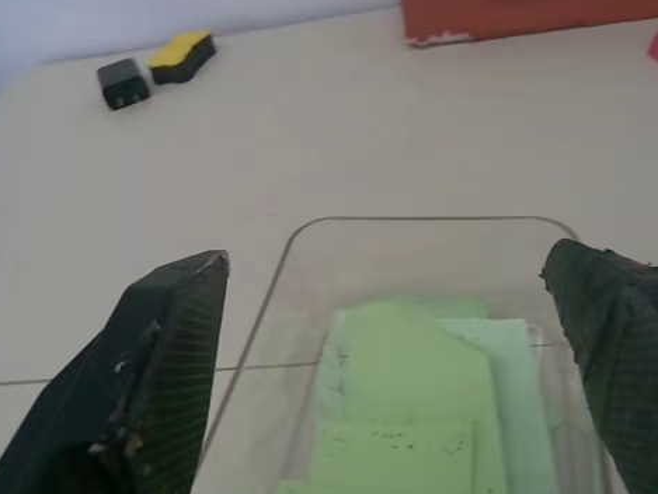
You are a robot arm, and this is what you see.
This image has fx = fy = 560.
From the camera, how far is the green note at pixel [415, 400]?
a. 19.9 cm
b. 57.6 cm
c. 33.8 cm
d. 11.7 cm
a
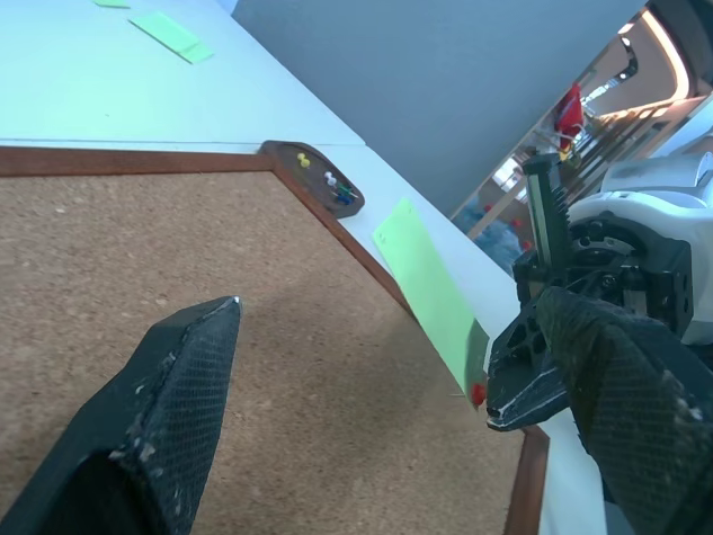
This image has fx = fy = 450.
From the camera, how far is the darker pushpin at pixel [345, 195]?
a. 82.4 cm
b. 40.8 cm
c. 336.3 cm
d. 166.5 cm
b
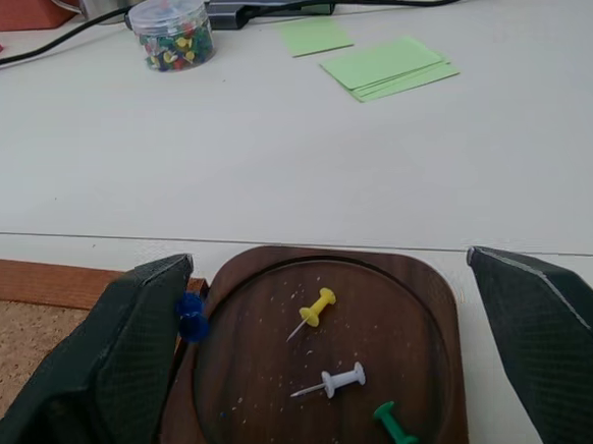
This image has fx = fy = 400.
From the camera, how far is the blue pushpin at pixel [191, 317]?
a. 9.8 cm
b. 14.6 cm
a
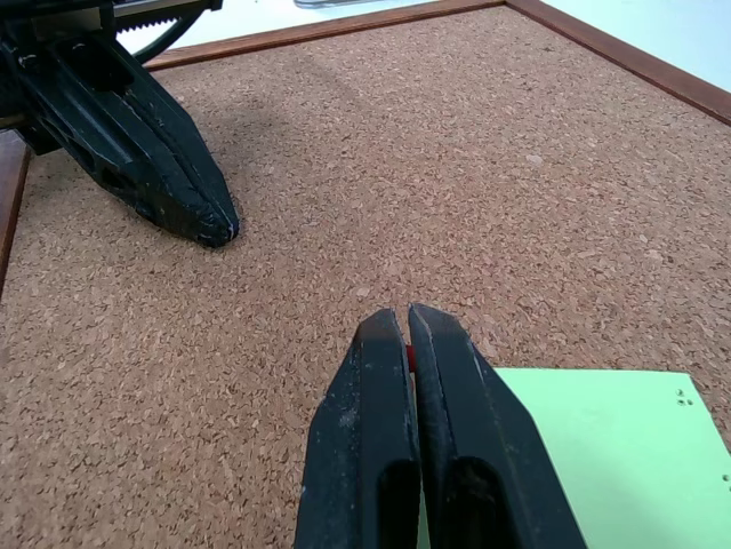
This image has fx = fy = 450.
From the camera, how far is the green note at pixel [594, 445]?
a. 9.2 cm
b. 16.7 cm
a
